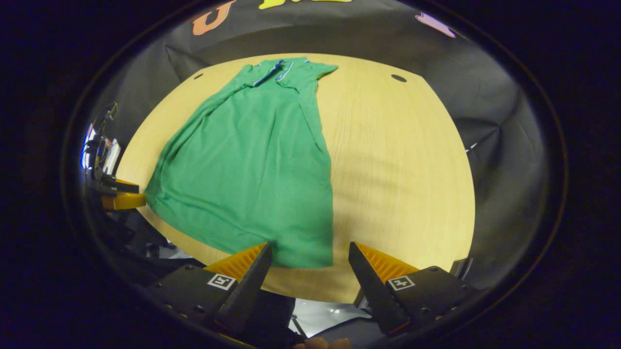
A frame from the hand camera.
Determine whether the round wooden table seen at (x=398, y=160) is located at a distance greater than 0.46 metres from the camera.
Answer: nope
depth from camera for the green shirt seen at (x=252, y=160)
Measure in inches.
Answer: 8.0
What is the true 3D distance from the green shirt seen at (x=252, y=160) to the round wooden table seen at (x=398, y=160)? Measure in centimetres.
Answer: 21.3
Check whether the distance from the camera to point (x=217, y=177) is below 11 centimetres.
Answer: nope
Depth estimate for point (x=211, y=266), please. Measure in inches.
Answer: 3.1
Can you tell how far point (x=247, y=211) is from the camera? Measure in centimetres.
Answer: 17.6
